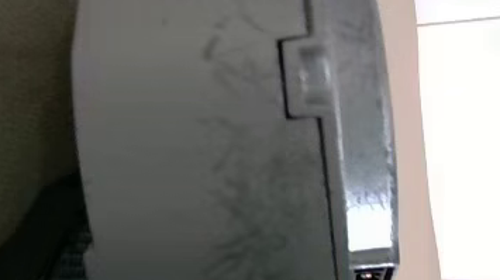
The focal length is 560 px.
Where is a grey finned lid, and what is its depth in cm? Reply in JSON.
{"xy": [234, 128], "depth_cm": 6.2}
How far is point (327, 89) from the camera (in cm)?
6.2
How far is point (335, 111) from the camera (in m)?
0.062
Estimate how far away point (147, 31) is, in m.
0.063
